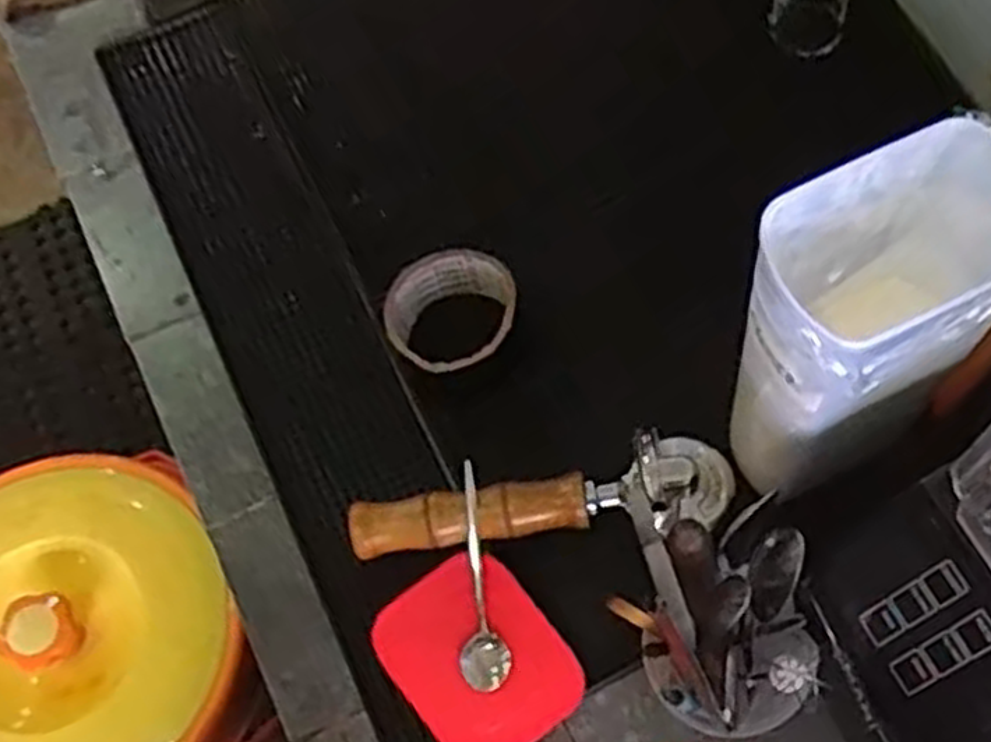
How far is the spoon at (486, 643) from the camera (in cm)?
58.4
